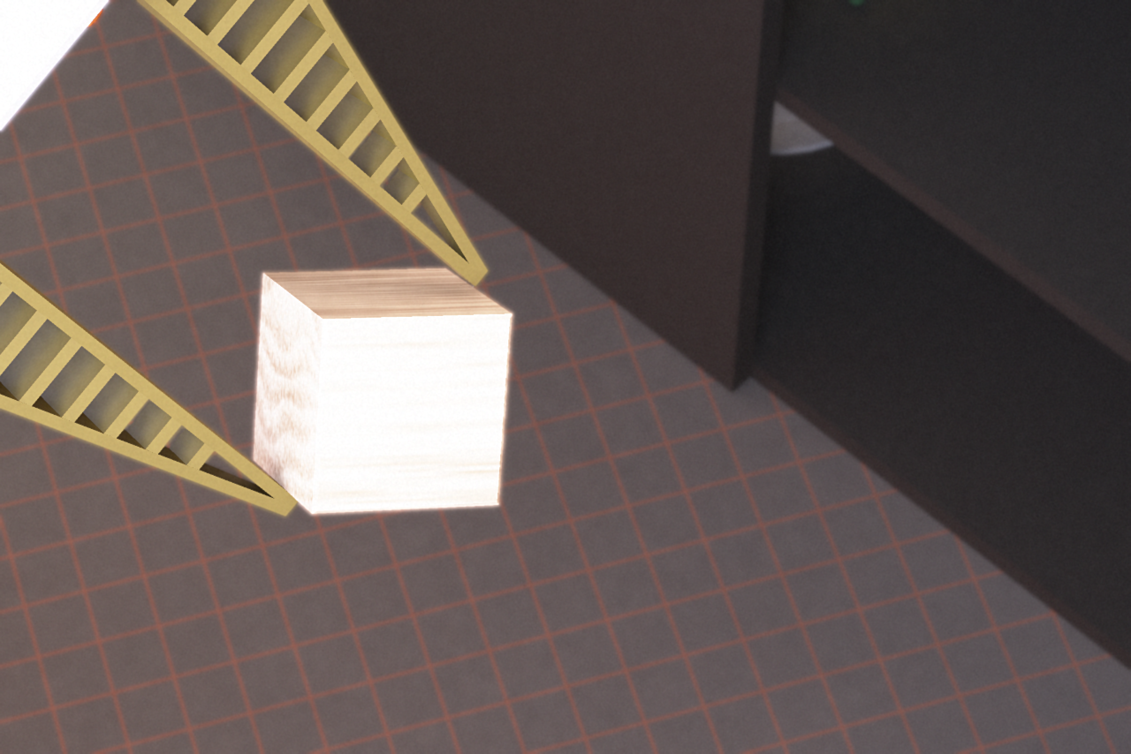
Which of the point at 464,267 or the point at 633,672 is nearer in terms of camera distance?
the point at 464,267

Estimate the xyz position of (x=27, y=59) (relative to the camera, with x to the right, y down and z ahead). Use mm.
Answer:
(-88, -52, 674)

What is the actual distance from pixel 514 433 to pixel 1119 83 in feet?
1.165

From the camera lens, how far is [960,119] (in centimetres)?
180.7

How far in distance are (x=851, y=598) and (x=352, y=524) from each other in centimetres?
23.9

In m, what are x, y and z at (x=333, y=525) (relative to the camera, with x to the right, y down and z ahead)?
(-0.111, 0.071, 1.957)

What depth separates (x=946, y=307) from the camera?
2.017 m

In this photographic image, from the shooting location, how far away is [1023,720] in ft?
6.237

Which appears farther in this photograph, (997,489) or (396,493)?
(997,489)

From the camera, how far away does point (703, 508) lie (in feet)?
6.447

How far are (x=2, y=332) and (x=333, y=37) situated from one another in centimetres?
7.7

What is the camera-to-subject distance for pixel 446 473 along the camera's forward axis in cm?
73.2

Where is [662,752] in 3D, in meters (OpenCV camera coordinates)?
(0.045, 0.173, 1.889)

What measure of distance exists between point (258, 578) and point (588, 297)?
0.744 ft

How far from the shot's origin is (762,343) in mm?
2004

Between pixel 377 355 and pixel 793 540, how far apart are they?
1.245 meters

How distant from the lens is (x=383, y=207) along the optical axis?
0.731 m

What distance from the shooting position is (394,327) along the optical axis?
2.366 ft

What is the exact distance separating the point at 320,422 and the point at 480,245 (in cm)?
133.2

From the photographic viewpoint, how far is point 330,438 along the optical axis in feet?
2.369

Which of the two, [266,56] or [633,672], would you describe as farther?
[633,672]
